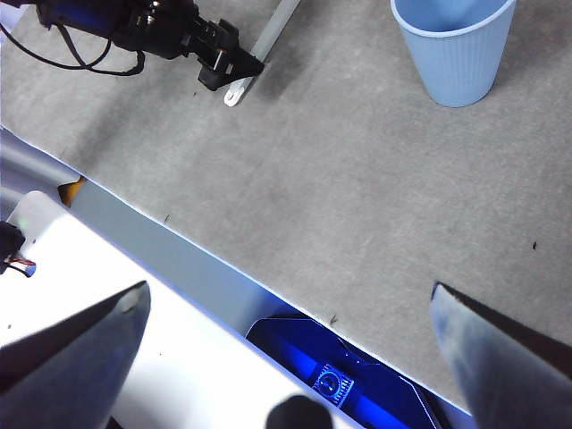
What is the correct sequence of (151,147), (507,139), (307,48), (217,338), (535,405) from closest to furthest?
(535,405) < (507,139) < (217,338) < (307,48) < (151,147)

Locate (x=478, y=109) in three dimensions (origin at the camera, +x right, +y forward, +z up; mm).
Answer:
(158, 345, 89)

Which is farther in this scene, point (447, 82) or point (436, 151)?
point (436, 151)

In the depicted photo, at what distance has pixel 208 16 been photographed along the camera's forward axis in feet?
1.709

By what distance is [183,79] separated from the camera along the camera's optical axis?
50.3cm

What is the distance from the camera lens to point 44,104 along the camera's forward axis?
60.7 cm

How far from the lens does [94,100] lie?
1.839 ft

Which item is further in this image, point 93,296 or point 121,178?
point 121,178

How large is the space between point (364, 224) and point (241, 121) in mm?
188

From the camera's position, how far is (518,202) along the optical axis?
1.014ft

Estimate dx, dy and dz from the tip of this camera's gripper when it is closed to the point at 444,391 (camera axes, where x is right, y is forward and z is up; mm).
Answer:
(108, 156, -101)

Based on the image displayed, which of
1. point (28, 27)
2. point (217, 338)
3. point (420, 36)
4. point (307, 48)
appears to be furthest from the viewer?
point (28, 27)

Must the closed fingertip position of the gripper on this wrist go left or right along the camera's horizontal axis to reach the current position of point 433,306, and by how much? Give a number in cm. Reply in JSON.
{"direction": "right", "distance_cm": 4.6}

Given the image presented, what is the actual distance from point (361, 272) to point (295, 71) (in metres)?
0.232

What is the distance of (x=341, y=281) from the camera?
13.53 inches

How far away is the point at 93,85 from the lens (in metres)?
0.573

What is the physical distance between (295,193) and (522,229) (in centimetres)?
19.2

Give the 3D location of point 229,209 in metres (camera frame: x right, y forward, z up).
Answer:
(-0.066, 0.414, 0.004)

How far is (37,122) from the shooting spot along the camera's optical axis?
0.599 m

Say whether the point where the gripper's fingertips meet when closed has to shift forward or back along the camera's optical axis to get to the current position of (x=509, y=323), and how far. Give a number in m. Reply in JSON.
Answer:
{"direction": "back", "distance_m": 0.032}

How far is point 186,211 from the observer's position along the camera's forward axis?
0.435m

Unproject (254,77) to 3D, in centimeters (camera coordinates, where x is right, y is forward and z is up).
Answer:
(-4.3, 45.2, 15.2)

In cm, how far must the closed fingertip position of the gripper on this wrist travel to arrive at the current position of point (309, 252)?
23.1

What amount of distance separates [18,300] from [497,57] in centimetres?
55.9

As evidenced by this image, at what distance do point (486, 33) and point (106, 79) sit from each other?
0.497m

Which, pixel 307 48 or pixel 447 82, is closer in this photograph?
pixel 447 82

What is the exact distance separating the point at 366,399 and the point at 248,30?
2.621 feet
